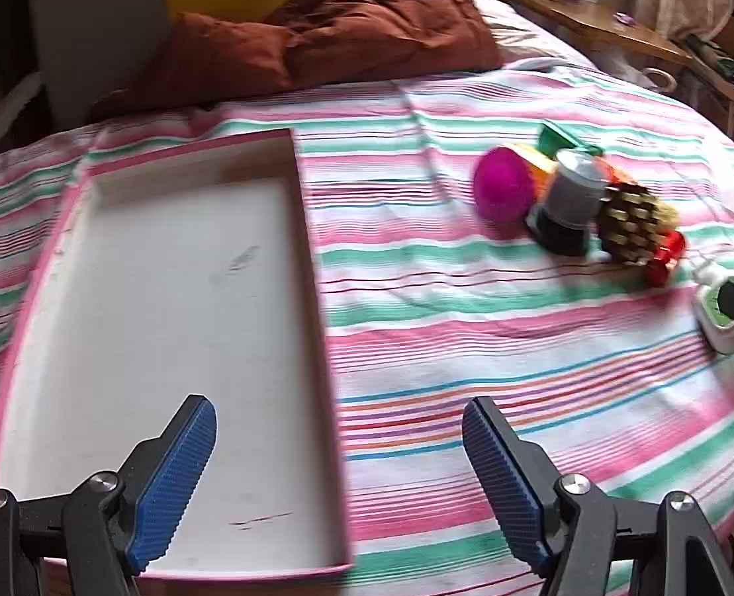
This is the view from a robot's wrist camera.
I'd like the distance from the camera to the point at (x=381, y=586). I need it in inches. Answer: roughly 5.7 in
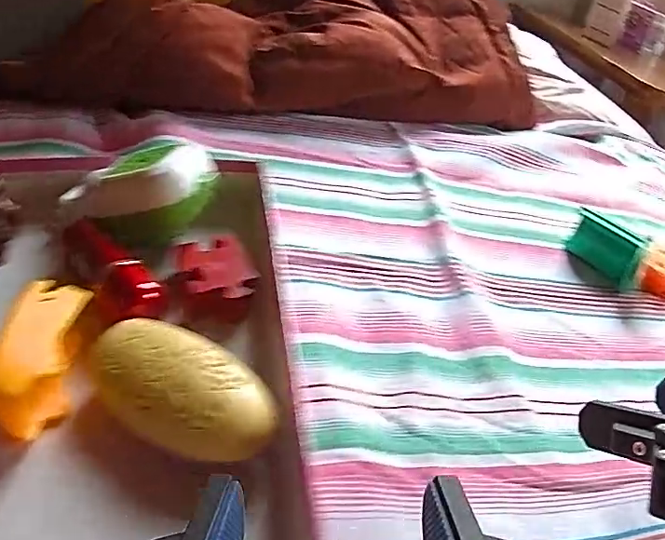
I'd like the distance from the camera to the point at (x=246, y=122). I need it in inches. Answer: roughly 17.2 in
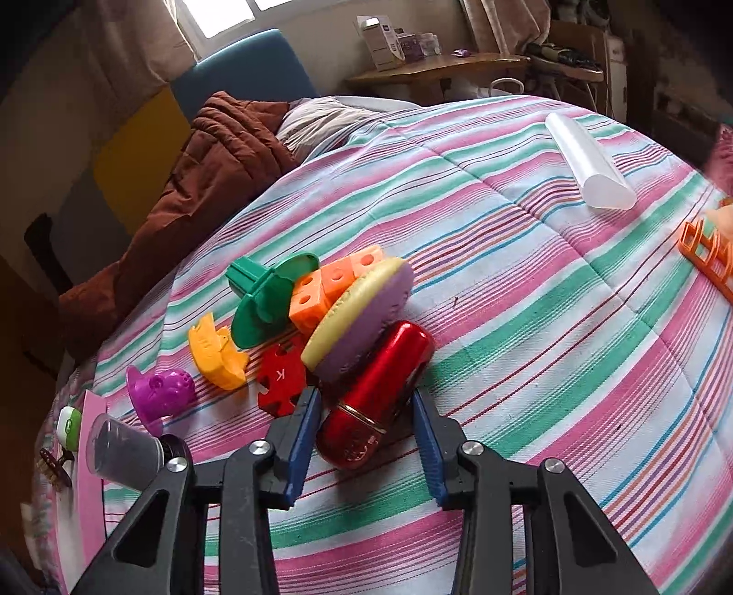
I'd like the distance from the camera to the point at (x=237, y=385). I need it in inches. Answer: roughly 6.4 in
